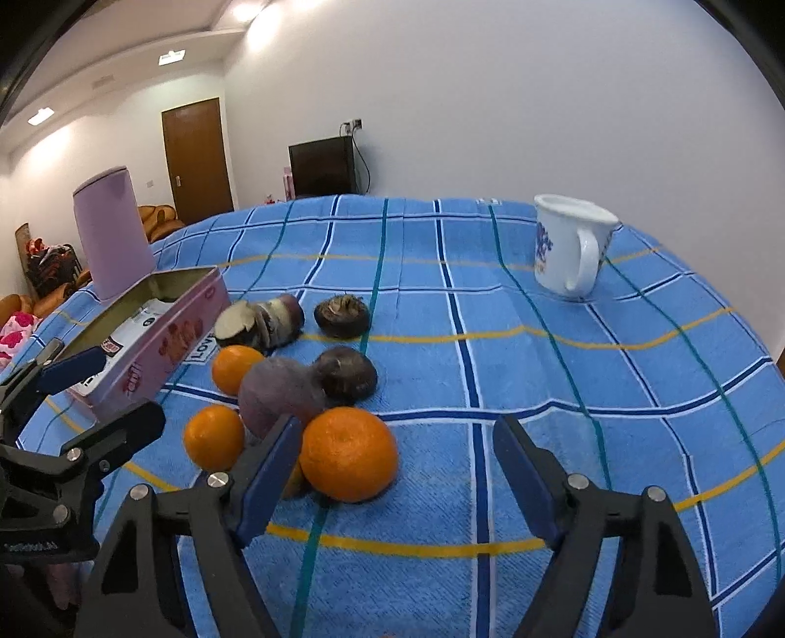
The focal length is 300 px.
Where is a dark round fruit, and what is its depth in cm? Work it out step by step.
Location: (342, 317)
Opposite edges: (319, 327), (367, 307)
Span in the image = √((367 - 319)² + (327 - 307)²) = 52 px
True span ≈ 4.2 cm
Depth = focal length · true span / span in the image = 300 · 4.2 / 52 = 24.2 cm
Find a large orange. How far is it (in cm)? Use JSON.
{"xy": [350, 450], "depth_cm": 12.5}
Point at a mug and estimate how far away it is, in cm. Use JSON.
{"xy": [573, 229], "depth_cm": 24.6}
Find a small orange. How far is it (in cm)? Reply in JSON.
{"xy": [214, 437], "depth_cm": 13.4}
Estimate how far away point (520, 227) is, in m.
0.370
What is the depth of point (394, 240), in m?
0.391
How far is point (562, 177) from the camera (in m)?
0.954
